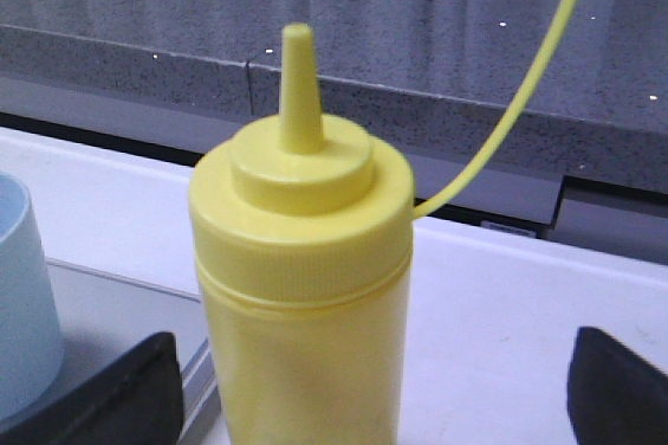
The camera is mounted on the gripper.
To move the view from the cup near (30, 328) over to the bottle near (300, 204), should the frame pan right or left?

Right

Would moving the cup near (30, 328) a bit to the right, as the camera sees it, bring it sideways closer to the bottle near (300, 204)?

Yes

